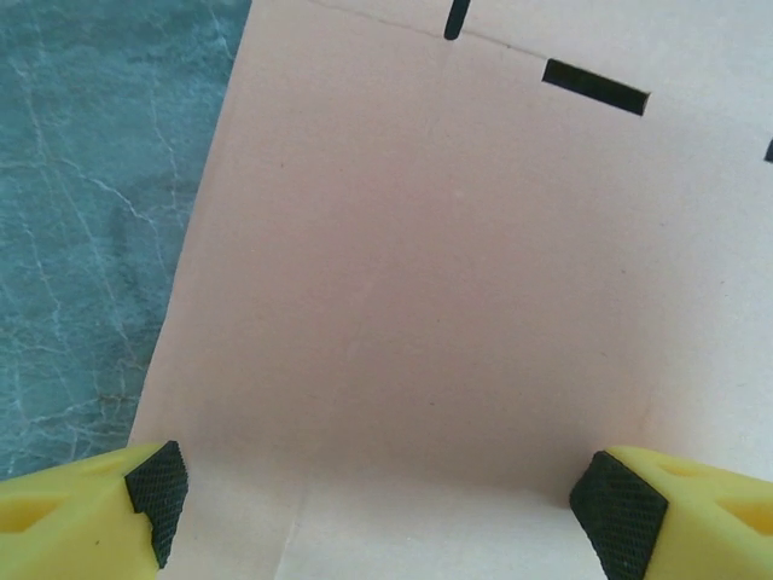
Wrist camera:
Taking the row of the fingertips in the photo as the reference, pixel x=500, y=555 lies below it.
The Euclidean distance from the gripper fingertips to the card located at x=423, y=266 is 4 cm.
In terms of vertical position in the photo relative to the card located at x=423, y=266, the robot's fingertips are further down.
